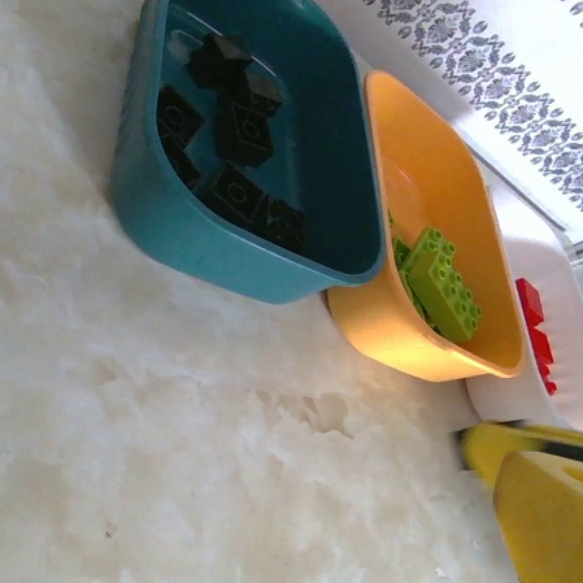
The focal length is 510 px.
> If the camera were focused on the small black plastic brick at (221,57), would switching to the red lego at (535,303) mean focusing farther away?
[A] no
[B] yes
[B] yes
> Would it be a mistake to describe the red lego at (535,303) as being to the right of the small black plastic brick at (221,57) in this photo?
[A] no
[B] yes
[A] no
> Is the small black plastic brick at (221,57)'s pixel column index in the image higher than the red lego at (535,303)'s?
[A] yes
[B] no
[B] no
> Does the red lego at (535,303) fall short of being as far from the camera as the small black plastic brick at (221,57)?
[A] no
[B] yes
[A] no
